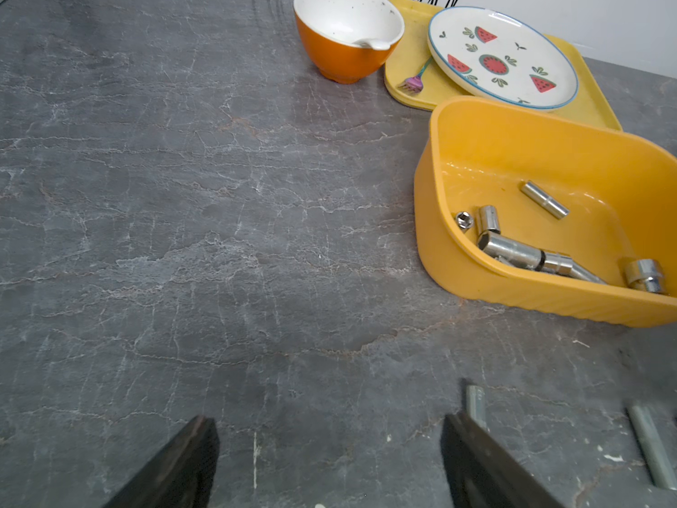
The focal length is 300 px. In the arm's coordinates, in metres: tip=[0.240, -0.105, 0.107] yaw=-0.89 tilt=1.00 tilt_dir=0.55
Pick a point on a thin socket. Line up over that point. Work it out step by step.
Thin socket: at (535, 193)
Where the gripper would land: (295, 434)
Error right in the picture ≈ 0.230 m
Error up in the picture ≈ 0.196 m
Picture right, in the arm's axes = (cos(yaw), sin(yaw)) = (cos(-0.89), sin(-0.89)) = (0.629, -0.777)
Picture up, in the arm's axes = (-sin(yaw), cos(yaw)) = (0.777, 0.629)
Move = error right × picture right + error up × picture up = 0.230 × (0.629, -0.777) + 0.196 × (0.777, 0.629) = (0.297, -0.055) m
Target = tip + move = (0.240, -0.105) + (0.297, -0.055) = (0.537, -0.160) m
Distance to move = √(0.297² + (-0.055)²) = 0.302 m
Lined up before moving (within 0.02 m)? 0.302 ≥ 0.02, so no
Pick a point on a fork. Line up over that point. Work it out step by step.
Fork: at (411, 86)
Where the gripper would land: (295, 434)
Error right in the picture ≈ 0.119 m
Error up in the picture ≈ 0.332 m
Picture right, in the arm's axes = (cos(yaw), sin(yaw)) = (cos(-0.89), sin(-0.89)) = (0.629, -0.777)
Picture up, in the arm's axes = (-sin(yaw), cos(yaw)) = (0.777, 0.629)
Move = error right × picture right + error up × picture up = 0.119 × (0.629, -0.777) + 0.332 × (0.777, 0.629) = (0.333, 0.116) m
Target = tip + move = (0.240, -0.105) + (0.333, 0.116) = (0.573, 0.011) m
Distance to move = √(0.333² + 0.116²) = 0.353 m
Lined up before moving (within 0.02 m)? 0.353 ≥ 0.02, so no
